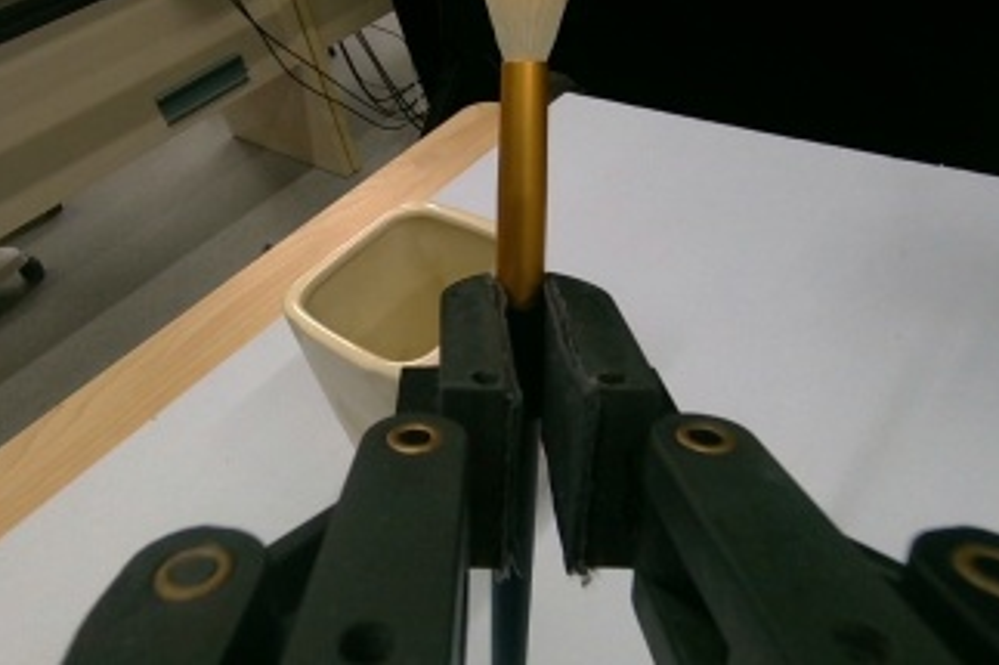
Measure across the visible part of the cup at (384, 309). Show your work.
True size ≈ 8.8 cm
Endpoints: (315, 372), (482, 220)
Apparent size = √((482 - 315)² + (372 - 220)²) = 226 px
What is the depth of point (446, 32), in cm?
132.1
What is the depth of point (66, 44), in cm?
117.5
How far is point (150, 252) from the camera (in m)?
1.670
